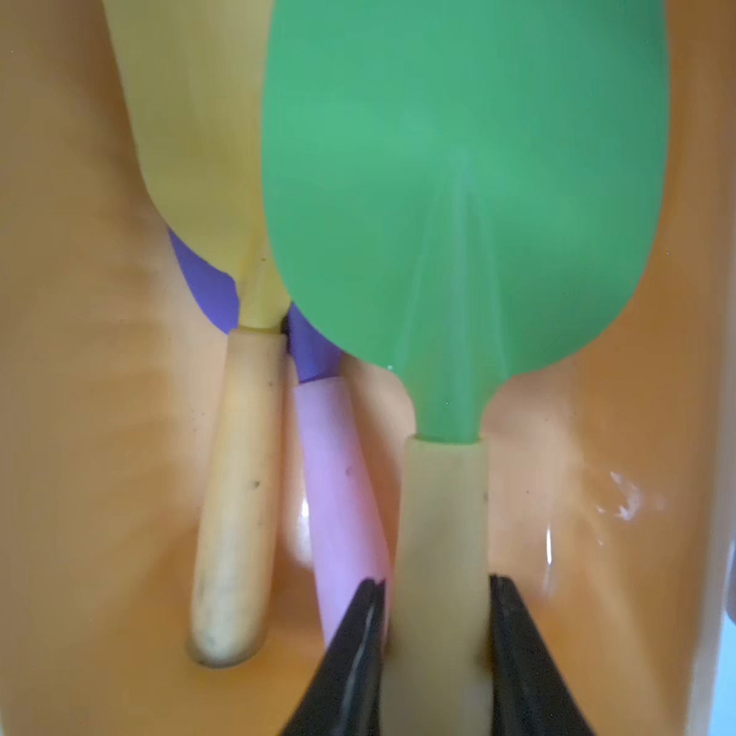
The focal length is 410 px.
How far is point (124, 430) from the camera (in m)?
0.13
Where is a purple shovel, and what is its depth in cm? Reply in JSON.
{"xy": [347, 540], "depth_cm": 12.0}
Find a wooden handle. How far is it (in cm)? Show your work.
Pixel: (237, 530)
Edges: (221, 666), (262, 331)
Size in the image = √((262 − 221)² + (666 − 331)²) = 337 px
Actual size ≈ 9.7 cm
Depth = focal length × actual size / size in the image = 410 × 9.7 / 337 = 11.8 cm
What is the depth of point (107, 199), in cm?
12.0
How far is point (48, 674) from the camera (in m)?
0.10
